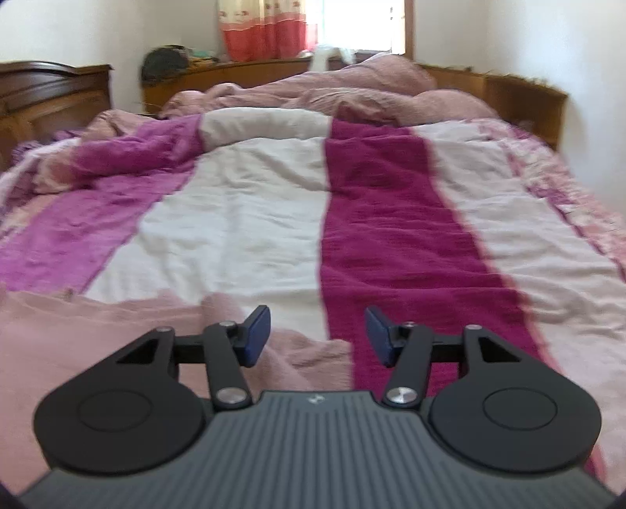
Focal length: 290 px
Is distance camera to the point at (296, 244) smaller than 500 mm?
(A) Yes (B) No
A
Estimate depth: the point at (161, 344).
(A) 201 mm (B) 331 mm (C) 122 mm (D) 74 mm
D
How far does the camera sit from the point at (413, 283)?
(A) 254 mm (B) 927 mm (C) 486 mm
A
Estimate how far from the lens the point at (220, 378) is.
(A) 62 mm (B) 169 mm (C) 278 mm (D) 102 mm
A
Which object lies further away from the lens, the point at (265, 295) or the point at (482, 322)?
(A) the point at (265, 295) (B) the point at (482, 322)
A
